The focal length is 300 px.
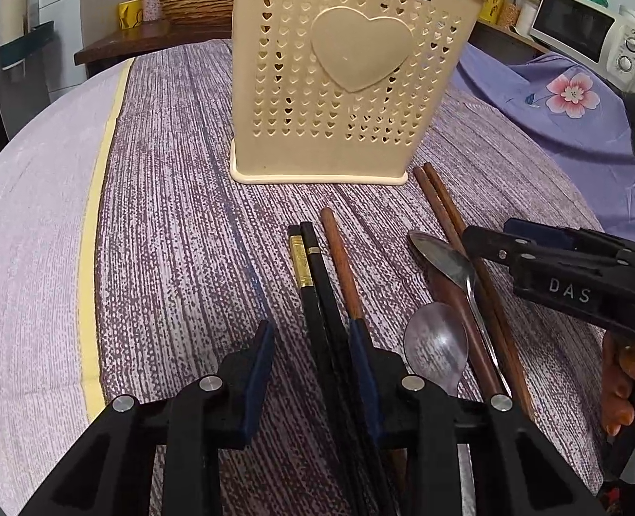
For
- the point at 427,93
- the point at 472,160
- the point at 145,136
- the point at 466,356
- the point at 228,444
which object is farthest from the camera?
the point at 472,160

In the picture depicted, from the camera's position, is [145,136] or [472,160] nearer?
[145,136]

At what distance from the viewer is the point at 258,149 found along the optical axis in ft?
0.574

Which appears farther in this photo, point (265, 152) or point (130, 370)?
point (265, 152)

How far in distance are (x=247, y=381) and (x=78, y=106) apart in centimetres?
37.5

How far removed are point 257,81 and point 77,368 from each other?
170 mm

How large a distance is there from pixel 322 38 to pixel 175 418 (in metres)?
0.167

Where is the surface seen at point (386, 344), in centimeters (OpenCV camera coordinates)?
(3.3, 4.2, 13.7)

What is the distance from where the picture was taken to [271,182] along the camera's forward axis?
19.4 centimetres

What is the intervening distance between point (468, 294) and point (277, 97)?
0.151m

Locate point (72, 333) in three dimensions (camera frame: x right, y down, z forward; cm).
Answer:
(-12.1, 3.8, 10.7)

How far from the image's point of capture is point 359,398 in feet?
0.388

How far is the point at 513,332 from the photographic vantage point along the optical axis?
0.497 ft

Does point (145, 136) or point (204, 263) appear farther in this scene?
point (145, 136)

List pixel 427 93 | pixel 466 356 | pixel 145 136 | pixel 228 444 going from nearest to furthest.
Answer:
pixel 228 444 → pixel 466 356 → pixel 427 93 → pixel 145 136

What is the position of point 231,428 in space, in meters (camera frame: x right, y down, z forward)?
(-0.022, 0.043, 0.065)

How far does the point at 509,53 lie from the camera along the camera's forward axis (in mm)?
750

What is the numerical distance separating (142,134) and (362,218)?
20.1cm

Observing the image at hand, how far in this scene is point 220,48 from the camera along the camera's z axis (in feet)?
1.292

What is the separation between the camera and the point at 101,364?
104mm

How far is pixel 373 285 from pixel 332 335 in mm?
39

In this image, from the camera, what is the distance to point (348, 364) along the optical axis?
127 mm

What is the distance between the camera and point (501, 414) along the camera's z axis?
0.194 ft
